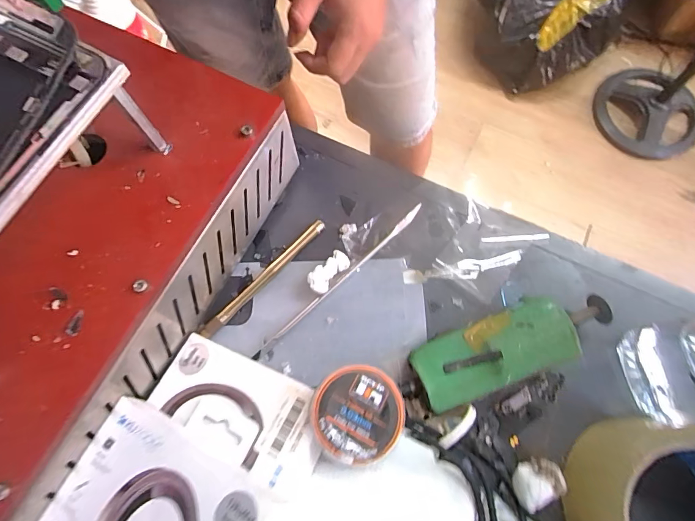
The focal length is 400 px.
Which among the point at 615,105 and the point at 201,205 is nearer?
the point at 201,205

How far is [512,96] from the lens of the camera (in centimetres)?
122.2

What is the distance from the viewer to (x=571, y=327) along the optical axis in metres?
0.23

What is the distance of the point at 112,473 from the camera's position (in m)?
0.20

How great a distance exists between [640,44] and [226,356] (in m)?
1.58

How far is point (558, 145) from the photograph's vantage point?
3.998 ft

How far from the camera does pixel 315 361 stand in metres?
0.26

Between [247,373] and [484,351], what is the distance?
138mm

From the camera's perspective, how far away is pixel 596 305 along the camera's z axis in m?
0.25

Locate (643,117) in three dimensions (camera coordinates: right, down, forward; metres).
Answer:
(0.885, -0.425, 1.156)

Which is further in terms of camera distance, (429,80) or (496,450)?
(429,80)

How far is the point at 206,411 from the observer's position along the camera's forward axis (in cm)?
22.0

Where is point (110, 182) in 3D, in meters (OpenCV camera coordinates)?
(-0.127, -0.042, 0.217)

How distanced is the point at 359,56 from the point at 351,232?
0.754ft

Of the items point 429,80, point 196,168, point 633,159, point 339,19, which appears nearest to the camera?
point 196,168

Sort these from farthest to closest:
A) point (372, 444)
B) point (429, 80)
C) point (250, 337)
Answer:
point (429, 80) → point (250, 337) → point (372, 444)

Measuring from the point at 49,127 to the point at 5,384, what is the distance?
0.395 ft

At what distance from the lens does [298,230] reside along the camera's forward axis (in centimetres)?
29.5

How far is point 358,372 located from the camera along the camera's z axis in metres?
0.21

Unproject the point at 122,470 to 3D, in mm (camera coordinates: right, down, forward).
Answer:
(-108, 102, 195)

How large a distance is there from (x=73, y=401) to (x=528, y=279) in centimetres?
27.5

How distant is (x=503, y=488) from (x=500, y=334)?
8.1cm

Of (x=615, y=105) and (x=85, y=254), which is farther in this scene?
(x=615, y=105)
